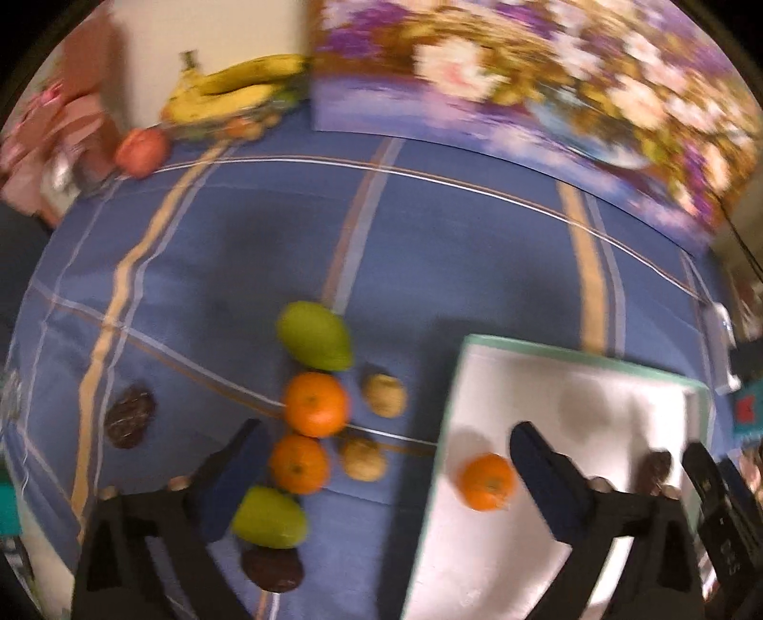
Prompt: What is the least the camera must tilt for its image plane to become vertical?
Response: 66 deg

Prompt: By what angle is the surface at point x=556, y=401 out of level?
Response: 1 deg

